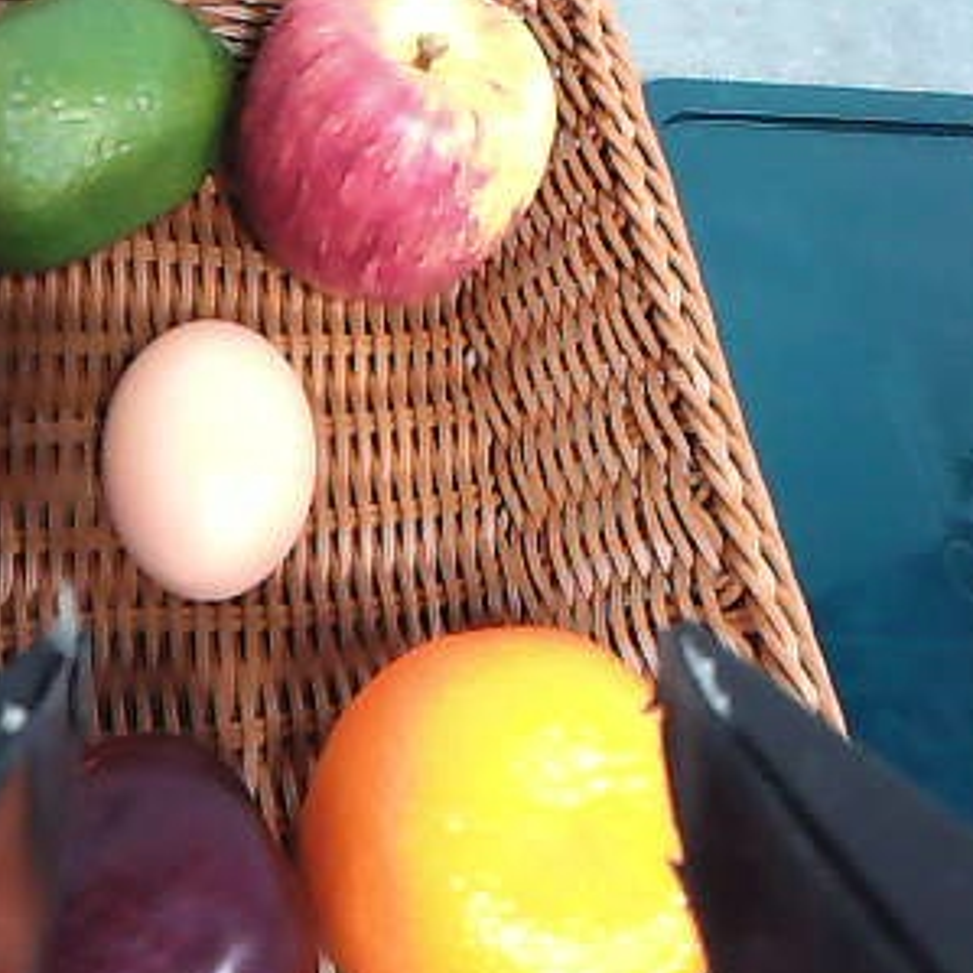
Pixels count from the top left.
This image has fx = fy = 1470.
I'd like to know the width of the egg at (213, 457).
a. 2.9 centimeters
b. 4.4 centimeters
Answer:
b
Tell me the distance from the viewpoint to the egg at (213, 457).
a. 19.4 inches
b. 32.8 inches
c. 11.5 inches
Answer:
c
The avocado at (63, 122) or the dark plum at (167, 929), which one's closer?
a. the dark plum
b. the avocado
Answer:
a
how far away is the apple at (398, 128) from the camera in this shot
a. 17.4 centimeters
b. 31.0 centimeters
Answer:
b
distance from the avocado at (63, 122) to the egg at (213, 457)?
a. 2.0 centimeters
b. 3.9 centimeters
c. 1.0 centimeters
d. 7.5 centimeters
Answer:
d
